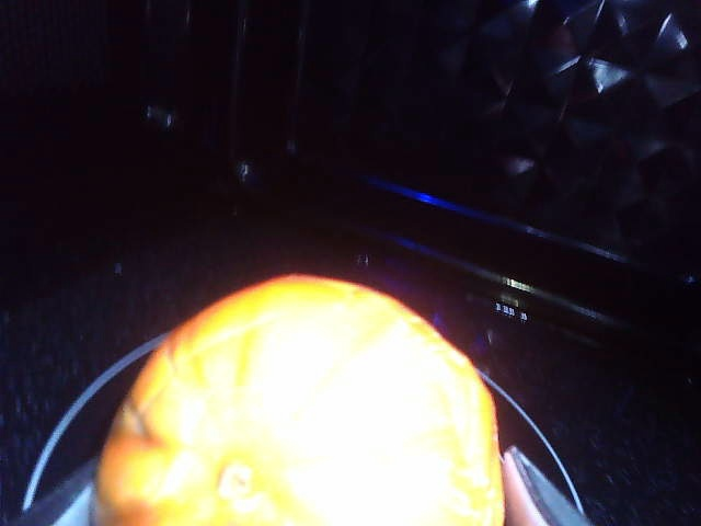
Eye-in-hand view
The camera is separated from the spot at pixel (90, 470) by 8.6 cm.
From where the picture was taken, the spot at pixel (554, 473) is about 16.2 cm away.
The Euclidean distance from the spot at pixel (90, 470) to the spot at pixel (554, 473) measures 13.7 cm.
